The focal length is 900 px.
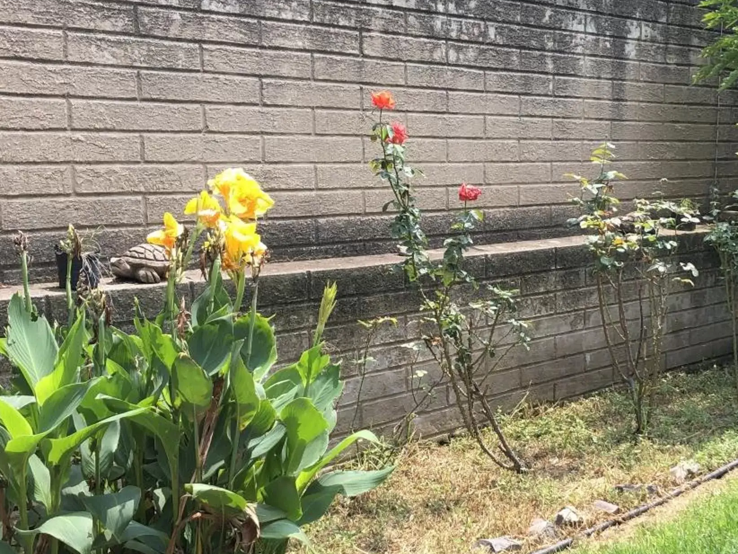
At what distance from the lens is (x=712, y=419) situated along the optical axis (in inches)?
205

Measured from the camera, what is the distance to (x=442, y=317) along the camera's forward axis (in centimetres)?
420

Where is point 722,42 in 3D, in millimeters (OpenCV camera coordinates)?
(2416, -1596, 6069)

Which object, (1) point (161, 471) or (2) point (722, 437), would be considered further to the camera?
(2) point (722, 437)

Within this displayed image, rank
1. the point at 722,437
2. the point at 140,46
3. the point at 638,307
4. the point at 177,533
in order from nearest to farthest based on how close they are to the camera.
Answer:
the point at 177,533
the point at 140,46
the point at 722,437
the point at 638,307

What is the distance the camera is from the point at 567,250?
543 centimetres

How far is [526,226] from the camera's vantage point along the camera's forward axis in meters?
5.86

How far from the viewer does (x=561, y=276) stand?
543 cm

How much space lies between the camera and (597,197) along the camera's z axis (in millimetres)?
5014

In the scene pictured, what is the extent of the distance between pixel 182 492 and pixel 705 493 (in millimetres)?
2628

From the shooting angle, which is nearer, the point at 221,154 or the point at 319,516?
the point at 319,516

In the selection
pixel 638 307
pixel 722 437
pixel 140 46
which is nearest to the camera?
pixel 140 46

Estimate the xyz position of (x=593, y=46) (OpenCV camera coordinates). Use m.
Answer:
(1.51, -1.54, 6.06)

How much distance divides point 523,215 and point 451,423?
62.5 inches

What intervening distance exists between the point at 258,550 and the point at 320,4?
2920mm

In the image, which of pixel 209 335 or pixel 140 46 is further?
pixel 140 46

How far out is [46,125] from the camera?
3869mm

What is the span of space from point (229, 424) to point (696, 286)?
4.57m

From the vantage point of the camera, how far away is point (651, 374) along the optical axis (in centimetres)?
511

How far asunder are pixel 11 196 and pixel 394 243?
79.9 inches

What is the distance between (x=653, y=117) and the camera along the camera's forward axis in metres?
6.49

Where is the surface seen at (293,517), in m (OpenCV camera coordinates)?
(-0.22, 0.71, 2.66)

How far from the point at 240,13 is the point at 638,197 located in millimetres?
3291
